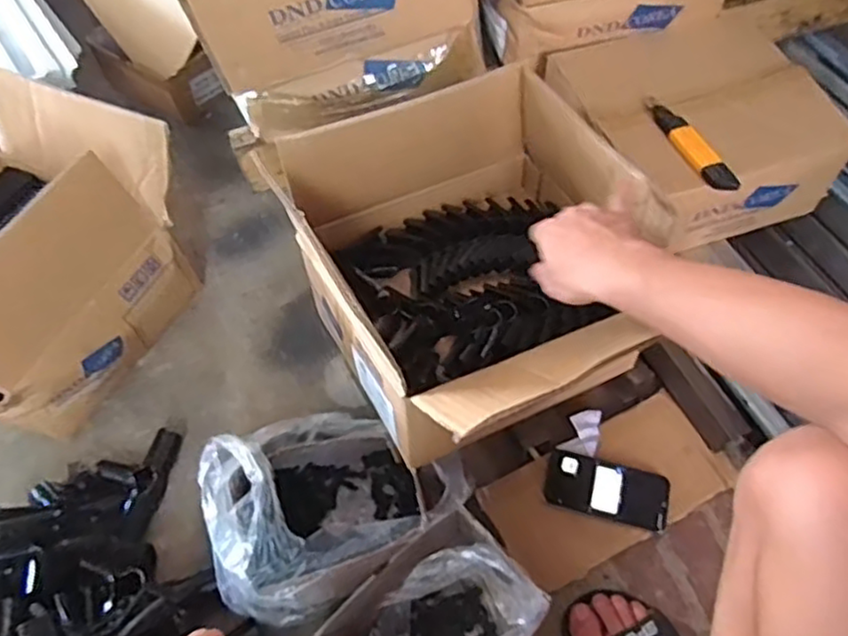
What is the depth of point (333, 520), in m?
0.70
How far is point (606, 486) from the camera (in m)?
0.82
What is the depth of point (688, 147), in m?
0.84
